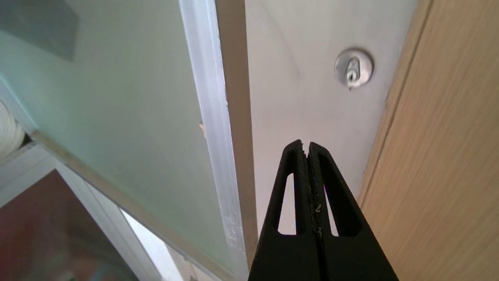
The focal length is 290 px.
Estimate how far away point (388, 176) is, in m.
0.264
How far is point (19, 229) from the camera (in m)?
0.614
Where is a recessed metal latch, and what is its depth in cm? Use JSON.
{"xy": [353, 62], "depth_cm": 35.7}
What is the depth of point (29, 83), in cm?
44.1
